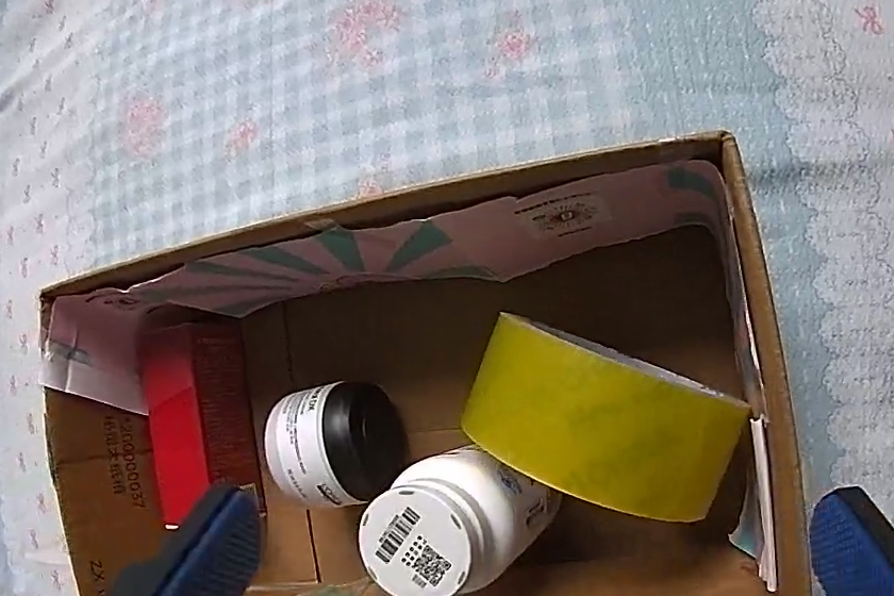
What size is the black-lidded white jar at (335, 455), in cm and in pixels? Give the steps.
True size ≈ 5.2 cm
Opposite edges: (327, 384), (342, 506)
Size in pixels = √((342 − 327)² + (506 − 384)²) = 123 px
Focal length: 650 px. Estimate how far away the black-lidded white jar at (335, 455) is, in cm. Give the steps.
Depth = focal length × true size / size in pixels = 650 × 5.2 / 123 = 27.5 cm
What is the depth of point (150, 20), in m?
0.391
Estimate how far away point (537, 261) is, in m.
0.278
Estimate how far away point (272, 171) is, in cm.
34.1
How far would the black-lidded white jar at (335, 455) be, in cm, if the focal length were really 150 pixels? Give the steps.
Depth = focal length × true size / size in pixels = 150 × 5.2 / 123 = 6.3 cm
